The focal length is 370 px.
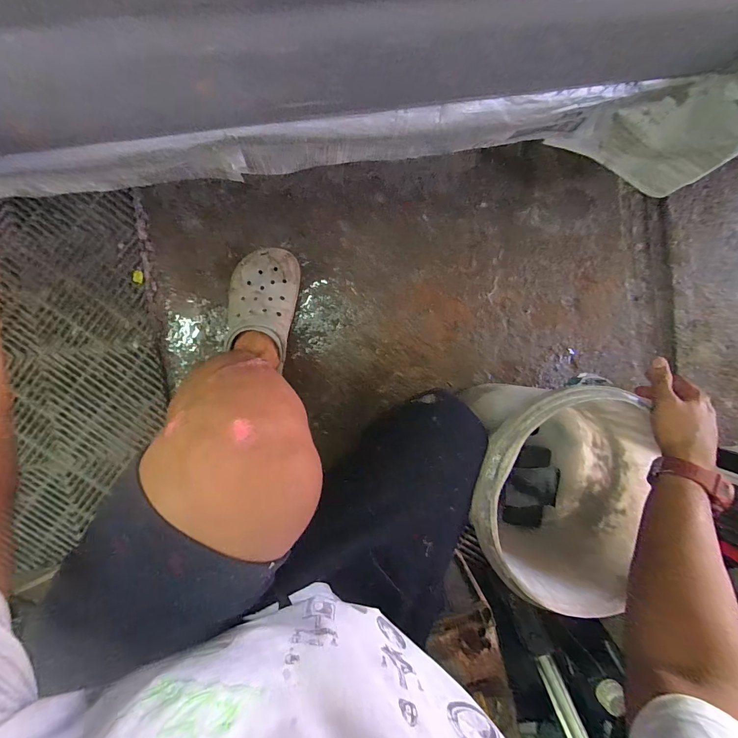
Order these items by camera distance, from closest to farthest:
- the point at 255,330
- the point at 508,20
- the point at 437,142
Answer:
the point at 508,20 → the point at 437,142 → the point at 255,330

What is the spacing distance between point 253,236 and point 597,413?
2.225ft

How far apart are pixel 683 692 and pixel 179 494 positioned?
0.417m

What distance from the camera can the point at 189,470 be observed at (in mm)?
223

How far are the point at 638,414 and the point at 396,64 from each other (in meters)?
0.505

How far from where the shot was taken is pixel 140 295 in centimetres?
67.8

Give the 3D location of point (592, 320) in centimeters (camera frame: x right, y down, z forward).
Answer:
(45.2, -9.8, 75.7)

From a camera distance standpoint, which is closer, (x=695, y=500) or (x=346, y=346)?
(x=695, y=500)

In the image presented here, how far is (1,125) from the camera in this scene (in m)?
0.350

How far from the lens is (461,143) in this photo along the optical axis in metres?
0.522

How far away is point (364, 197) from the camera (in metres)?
0.703

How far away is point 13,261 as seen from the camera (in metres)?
0.649

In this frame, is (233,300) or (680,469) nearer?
(680,469)

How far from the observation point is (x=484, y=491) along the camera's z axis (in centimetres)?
46.3

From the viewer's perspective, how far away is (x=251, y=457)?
0.770 ft

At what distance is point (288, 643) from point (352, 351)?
52.0 centimetres

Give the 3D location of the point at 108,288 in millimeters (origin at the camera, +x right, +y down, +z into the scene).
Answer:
(-468, -144, 672)

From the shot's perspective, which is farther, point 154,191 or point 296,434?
point 154,191

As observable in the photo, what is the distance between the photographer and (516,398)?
0.578m

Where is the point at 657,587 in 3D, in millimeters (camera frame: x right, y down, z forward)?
(288, 217, 373)

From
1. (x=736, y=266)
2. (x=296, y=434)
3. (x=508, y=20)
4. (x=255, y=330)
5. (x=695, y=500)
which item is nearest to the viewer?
(x=296, y=434)

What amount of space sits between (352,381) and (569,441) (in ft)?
1.375

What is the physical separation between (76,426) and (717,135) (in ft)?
3.480
